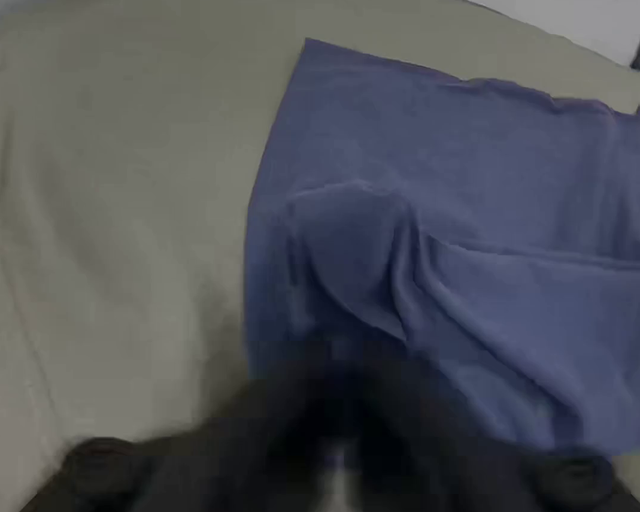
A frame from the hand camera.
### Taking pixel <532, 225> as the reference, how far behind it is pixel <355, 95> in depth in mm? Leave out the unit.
68

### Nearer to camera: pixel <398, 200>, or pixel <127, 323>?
pixel <127, 323>

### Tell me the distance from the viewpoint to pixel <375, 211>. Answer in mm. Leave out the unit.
170

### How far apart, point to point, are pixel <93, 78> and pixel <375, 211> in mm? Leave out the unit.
287

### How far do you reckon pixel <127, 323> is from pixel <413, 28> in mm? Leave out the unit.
491

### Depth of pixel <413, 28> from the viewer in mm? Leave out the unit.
397

